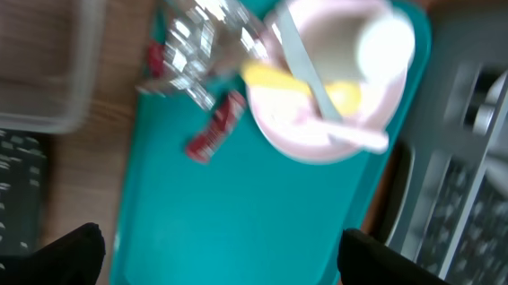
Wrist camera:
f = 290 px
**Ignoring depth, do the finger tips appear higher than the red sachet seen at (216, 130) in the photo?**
no

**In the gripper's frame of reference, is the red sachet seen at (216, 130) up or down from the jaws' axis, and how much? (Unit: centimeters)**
5.6 cm down

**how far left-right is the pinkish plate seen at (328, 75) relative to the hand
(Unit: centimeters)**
10.5 cm right

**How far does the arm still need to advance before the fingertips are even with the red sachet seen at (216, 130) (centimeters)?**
20.1 cm

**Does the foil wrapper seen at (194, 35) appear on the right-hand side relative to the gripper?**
no

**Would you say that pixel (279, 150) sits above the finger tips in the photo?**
yes

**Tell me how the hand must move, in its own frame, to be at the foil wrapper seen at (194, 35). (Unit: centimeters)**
2.3 cm left, 3.9 cm up, 18.9 cm forward

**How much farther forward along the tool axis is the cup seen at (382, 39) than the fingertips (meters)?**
0.172 m

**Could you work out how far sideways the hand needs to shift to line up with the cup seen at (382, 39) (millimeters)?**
129 mm right

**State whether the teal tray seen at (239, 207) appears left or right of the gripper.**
right

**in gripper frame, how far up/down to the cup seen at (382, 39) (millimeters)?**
39 mm up

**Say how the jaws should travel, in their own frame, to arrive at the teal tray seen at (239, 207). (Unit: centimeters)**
2.1 cm right, 16.2 cm down, 20.7 cm forward

